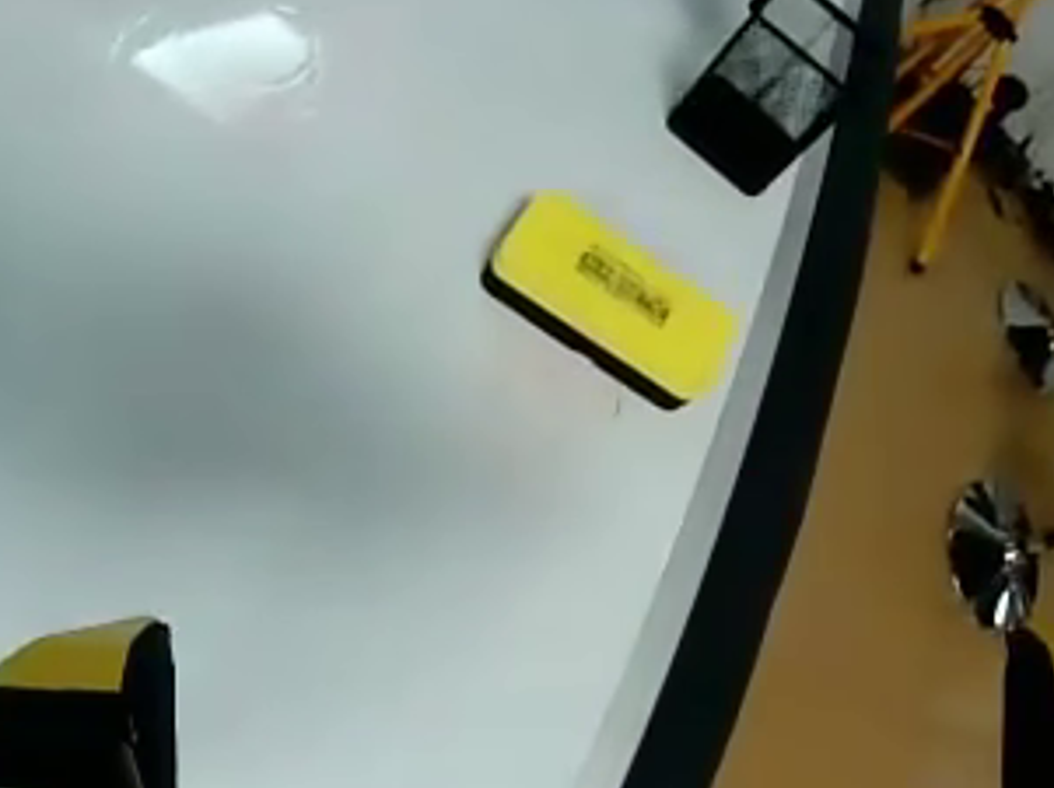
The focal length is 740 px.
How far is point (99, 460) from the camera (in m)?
0.220
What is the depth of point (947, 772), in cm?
117.9
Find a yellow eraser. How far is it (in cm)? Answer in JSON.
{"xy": [576, 274], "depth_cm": 31.4}
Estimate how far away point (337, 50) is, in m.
0.346
